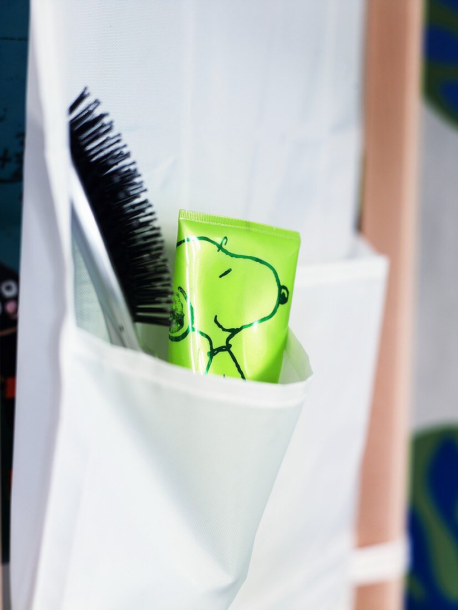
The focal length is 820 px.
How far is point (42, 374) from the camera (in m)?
0.334
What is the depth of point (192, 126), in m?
0.396
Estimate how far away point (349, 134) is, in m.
0.496
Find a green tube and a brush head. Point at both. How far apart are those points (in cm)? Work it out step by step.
Green tube: pixel (232, 296), depth ≈ 36.0 cm
Brush head: pixel (122, 212), depth ≈ 35.0 cm
Gap in the image plane ≈ 5.9 cm
Depth gap = 36.0 − 35.0 = 1.0 cm
Straight-line distance = √(gap in the image plane² + depth gap²) = √(5.9² + 1.0²) = 6.0 cm
